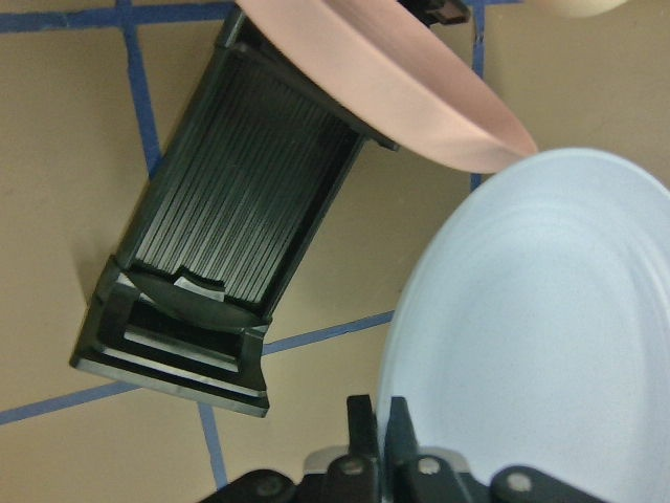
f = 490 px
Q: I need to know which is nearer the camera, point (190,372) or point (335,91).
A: That would be point (335,91).
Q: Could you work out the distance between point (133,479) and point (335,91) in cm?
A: Looks like 34.7 centimeters.
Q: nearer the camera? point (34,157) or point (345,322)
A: Pretty sure it's point (34,157).
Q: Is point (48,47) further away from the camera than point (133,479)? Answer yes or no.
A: No.
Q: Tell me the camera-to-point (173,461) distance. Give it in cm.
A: The depth is 38.1 centimeters.
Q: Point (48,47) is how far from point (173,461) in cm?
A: 30.1 centimeters or so.
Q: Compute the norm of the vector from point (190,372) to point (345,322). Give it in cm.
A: Looks like 14.8 centimeters.
